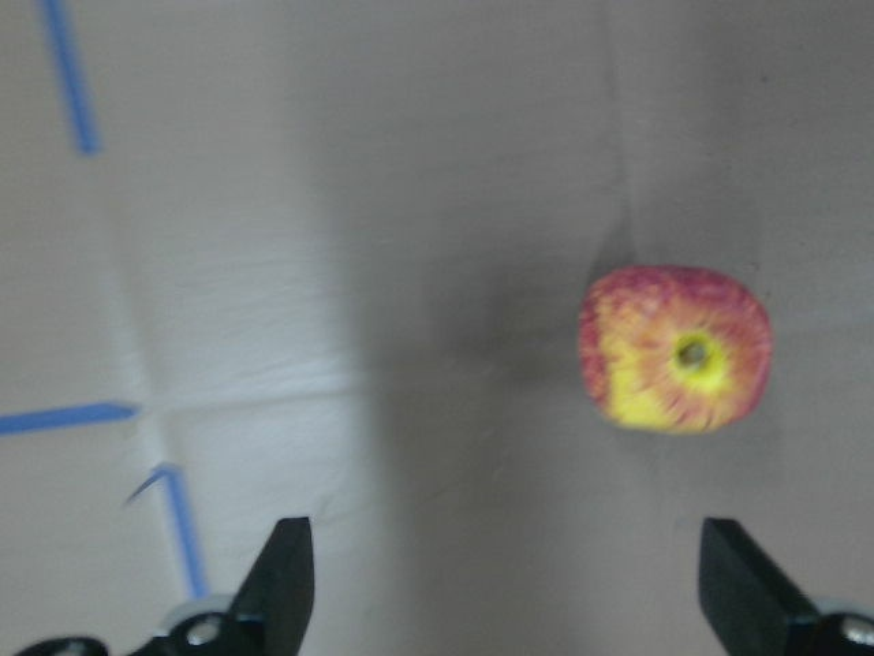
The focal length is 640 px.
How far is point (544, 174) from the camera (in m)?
0.272
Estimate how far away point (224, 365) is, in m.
0.297
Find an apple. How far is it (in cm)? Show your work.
Pixel: (675, 338)
Opposite edges: (579, 349), (770, 349)
Size in the image = 770 − 579 = 191 px
Actual size ≈ 6.6 cm
Depth = focal length × actual size / size in the image = 640 × 6.6 / 191 = 22.1 cm
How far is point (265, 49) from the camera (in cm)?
26.8
